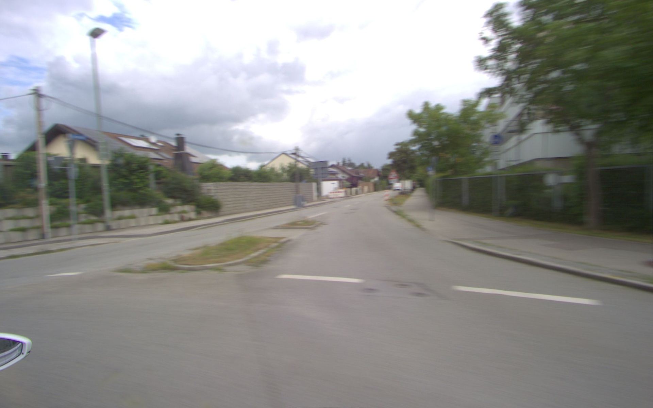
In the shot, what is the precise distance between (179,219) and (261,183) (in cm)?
919

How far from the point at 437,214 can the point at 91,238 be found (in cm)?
1542

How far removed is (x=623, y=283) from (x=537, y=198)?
8045 millimetres

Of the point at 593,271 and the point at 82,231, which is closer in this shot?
the point at 593,271

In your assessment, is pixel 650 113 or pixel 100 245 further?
pixel 100 245

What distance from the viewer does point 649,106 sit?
6.59m

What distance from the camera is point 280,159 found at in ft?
204

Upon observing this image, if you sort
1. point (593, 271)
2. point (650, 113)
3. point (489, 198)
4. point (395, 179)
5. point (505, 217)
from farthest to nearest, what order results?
1. point (395, 179)
2. point (489, 198)
3. point (505, 217)
4. point (650, 113)
5. point (593, 271)

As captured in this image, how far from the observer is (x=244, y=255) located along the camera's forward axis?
800 centimetres

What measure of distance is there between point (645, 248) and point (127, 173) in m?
19.3

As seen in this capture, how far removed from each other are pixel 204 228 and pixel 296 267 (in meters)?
10.2

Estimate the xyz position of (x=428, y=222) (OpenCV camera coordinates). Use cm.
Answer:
(426, 50, 1402)

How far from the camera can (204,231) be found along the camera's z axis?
14618 millimetres

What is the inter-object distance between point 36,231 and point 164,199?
19.6ft

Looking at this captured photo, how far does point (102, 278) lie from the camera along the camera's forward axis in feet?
21.5

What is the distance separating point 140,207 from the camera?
16.8 meters

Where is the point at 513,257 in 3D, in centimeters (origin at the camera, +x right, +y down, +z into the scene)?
(389, 94, 696)

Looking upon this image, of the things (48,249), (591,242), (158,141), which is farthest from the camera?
(158,141)

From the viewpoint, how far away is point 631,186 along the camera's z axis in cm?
893

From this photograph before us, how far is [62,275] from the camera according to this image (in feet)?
22.5

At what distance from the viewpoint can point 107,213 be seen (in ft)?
48.8

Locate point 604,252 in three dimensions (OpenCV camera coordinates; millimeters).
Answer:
(5663, 829, 6802)

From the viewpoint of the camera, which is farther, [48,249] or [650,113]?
[48,249]
